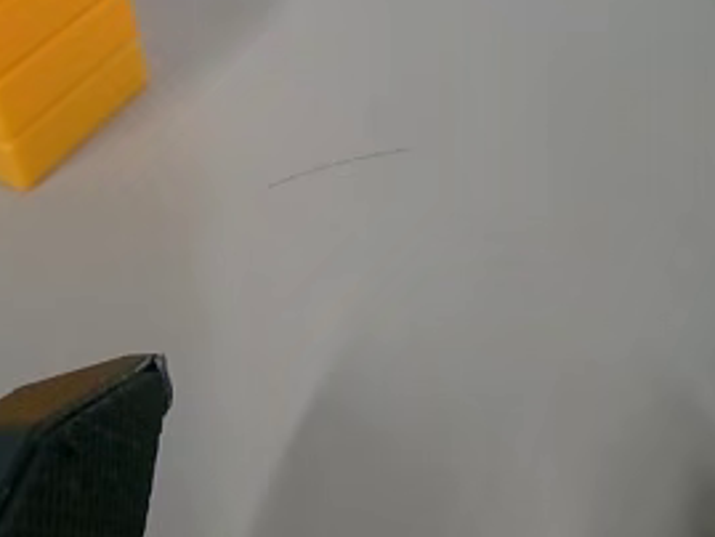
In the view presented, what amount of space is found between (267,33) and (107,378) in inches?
4.57

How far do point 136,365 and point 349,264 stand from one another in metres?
0.061

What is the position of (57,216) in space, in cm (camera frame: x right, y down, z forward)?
(-4.5, -0.8, 16.3)

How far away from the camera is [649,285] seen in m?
0.150

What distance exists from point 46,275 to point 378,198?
0.051m

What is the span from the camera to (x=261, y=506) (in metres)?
0.127

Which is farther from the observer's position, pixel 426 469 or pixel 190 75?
pixel 190 75

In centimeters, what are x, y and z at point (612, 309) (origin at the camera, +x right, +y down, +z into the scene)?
(3.6, 0.6, 14.6)

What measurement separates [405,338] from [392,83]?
2.30 inches

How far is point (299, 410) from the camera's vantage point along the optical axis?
13.7 centimetres

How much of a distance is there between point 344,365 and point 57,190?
57 mm

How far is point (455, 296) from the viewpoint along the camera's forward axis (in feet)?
0.494

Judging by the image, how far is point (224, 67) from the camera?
0.617 feet

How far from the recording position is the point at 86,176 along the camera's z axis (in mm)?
169

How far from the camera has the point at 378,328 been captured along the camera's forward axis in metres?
0.146

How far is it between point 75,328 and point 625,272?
0.257ft

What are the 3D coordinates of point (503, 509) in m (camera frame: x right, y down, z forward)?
(0.018, 0.029, 0.124)

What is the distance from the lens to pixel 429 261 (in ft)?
0.509

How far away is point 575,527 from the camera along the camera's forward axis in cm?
12.2
